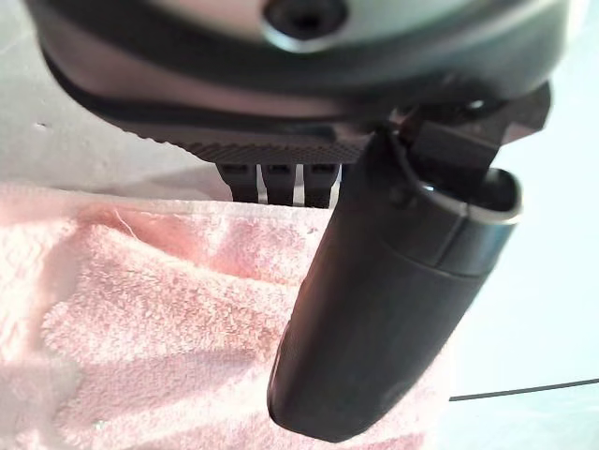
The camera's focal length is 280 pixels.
Is the point at <31, 385> further back in the scene than the point at <431, 342>?
yes
What's the depth of the point at <98, 124> in this frame?
The camera's distance to the point at <98, 124> comes out to 14.0 cm.
Depth estimate for the point at <546, 291>, please.
Judging by eye, the point at <546, 291> is 22.7 cm from the camera.
Guess how far the point at <202, 289> is from the lens.
Along the camera's viewing axis, the point at <202, 289> is 12.7 cm out.
the depth at the point at <265, 286>?
The image puts the point at <265, 286> at a depth of 13.0 cm.
Guess how far the point at <28, 75> is from the lens.
Along the camera's viewing axis, the point at <28, 75> is 13.4 cm out.
Find the real distance, not the image one, between the point at <202, 289> and the point at <265, 286>.
A straight line from the point at <202, 289> to the point at <265, 286> would be 2.8 cm long.
